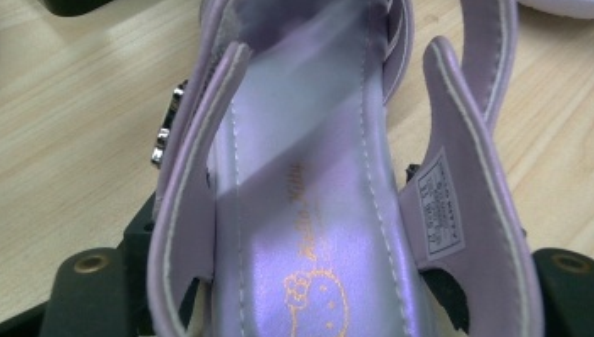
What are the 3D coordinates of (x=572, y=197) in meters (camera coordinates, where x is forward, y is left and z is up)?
(0.121, -0.087, -0.009)

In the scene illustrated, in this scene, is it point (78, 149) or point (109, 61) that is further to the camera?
point (109, 61)

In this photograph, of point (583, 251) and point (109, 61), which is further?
point (109, 61)

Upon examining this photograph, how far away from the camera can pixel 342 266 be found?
0.08 metres

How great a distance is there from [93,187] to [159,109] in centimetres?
3.6

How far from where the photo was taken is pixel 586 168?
12.7 cm

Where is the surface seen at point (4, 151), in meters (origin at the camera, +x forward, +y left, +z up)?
(0.117, 0.099, 0.006)

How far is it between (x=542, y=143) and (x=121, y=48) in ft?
0.53

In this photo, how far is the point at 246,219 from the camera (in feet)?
0.27

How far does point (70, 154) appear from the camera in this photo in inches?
4.65

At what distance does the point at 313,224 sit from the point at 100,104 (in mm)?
96

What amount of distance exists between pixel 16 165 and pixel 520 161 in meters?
0.17

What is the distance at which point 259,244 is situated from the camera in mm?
79

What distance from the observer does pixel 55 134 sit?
0.399 ft

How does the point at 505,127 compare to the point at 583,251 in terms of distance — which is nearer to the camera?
the point at 583,251

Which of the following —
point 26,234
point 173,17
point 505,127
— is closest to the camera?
point 26,234

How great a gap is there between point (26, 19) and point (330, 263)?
16.5 centimetres

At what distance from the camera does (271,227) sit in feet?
0.27

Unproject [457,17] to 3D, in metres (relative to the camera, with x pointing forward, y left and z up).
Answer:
(0.165, -0.070, 0.066)

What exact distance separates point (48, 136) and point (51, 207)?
28mm

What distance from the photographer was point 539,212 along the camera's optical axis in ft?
0.39

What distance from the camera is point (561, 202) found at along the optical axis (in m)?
0.12

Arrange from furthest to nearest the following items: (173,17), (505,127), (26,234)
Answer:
(173,17), (505,127), (26,234)
